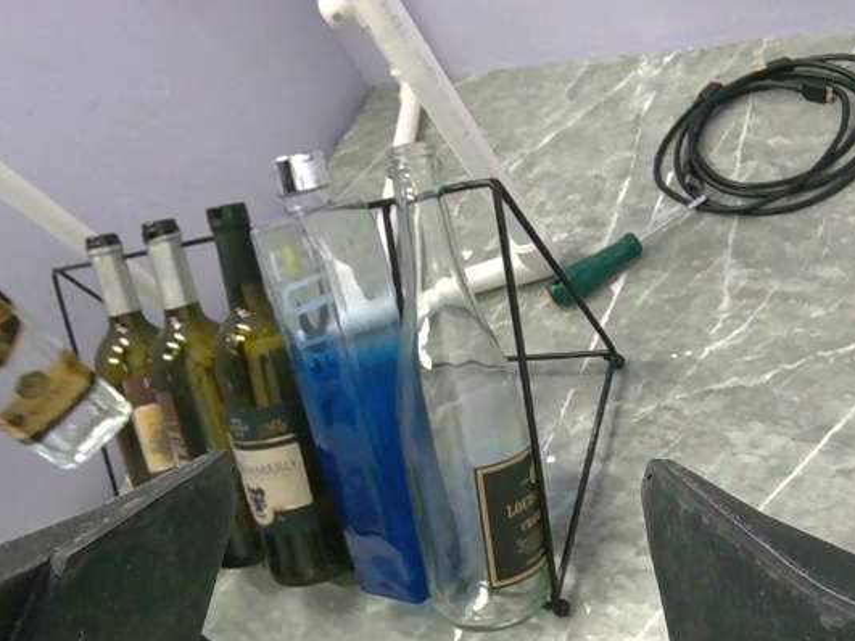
To line the gripper up with the wine bottle seen at [290, 498], it needs to move 0.122 m to the left.
To grasp the blue bottle seen at [322, 258], the jaws have to slide left.
The wine bottle seen at [290, 498] is at a depth of 0.520 m.
